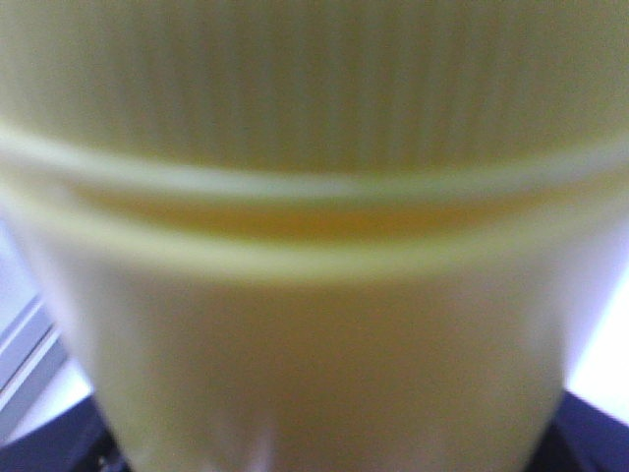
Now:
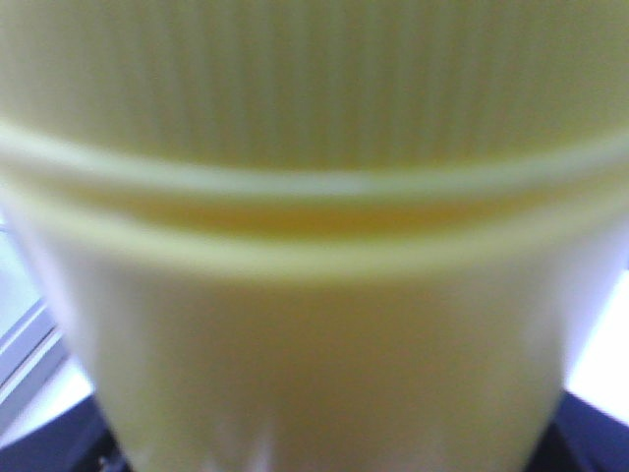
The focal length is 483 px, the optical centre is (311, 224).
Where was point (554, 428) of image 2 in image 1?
on the gripper
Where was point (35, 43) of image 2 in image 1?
out of view
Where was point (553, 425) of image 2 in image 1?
on the gripper
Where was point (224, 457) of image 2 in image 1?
on the gripper
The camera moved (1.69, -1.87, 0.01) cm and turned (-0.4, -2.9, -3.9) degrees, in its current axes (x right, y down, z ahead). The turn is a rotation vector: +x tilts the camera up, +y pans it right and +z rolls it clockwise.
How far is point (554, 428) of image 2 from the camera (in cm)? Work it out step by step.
Match in image 1: it moves with the camera, so can't triangulate
Depth ≈ 6.1 cm
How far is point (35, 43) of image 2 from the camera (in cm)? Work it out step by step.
Match in image 1: out of view, so can't triangulate
Depth ≈ 10.7 cm
